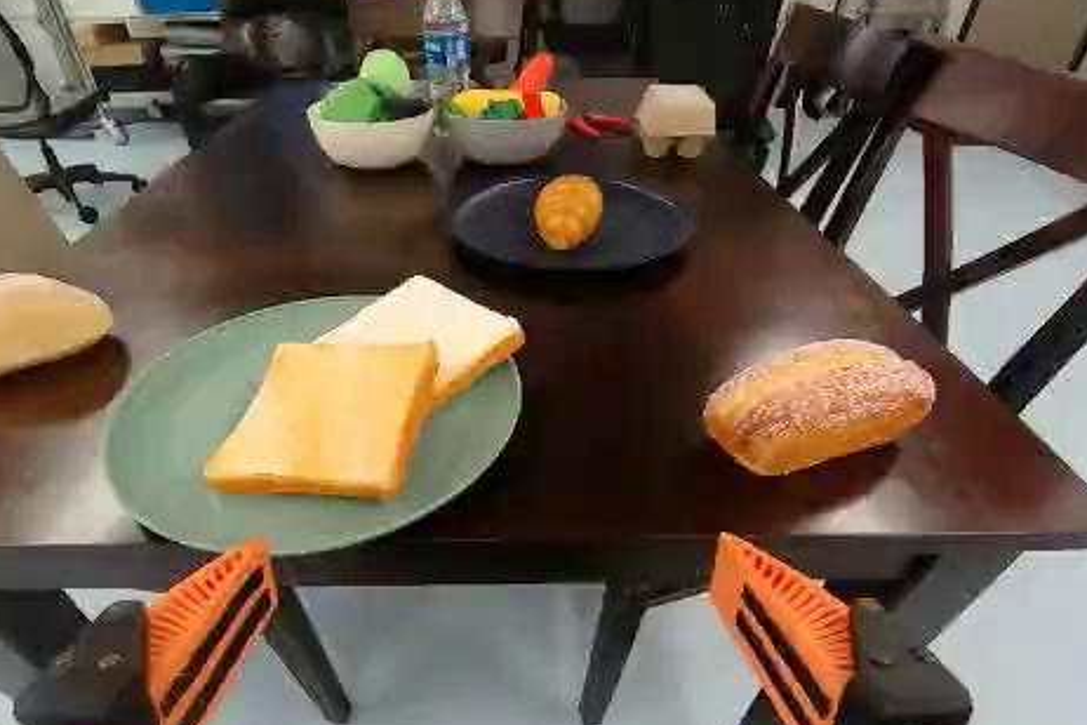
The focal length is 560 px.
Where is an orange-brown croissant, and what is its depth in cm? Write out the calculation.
Location: (568, 213)
Edges: (532, 211), (601, 211)
Apparent size = 601 − 532 = 69 px
True size ≈ 6.7 cm
Depth = focal length × true size ÷ apparent size = 560 × 6.7 ÷ 69 = 54.4 cm
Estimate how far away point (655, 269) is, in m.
0.518
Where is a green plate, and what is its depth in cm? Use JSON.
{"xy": [168, 443], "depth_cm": 32.5}
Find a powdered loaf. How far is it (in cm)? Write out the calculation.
Location: (819, 408)
Edges: (709, 436), (925, 370)
Apparent size = √((925 − 709)² + (436 − 370)²) = 226 px
True size ≈ 12.7 cm
Depth = focal length × true size ÷ apparent size = 560 × 12.7 ÷ 226 = 31.5 cm
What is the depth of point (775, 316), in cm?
45.5
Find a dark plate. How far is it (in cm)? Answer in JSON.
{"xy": [497, 227], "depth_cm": 58.3}
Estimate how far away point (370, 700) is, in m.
0.890
